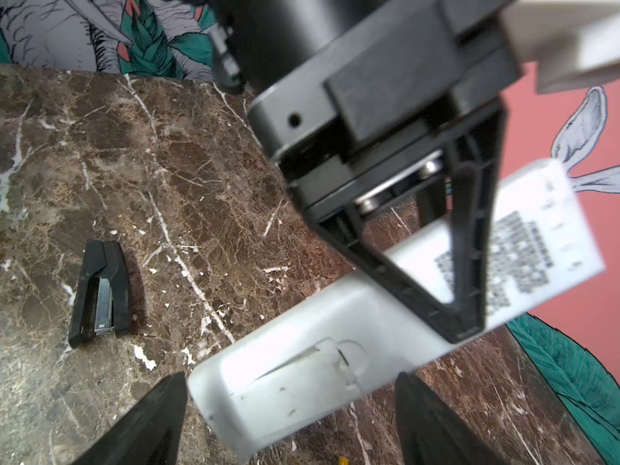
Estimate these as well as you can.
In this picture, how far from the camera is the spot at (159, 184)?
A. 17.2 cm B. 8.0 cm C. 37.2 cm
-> C.
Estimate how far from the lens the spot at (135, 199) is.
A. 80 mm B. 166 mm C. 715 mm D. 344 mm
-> D.
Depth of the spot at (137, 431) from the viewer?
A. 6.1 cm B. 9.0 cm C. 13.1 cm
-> A.
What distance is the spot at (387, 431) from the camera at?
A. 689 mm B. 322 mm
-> B.
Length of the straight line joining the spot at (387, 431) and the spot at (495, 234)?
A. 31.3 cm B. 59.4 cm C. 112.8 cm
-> A.
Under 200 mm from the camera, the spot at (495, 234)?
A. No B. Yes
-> B.
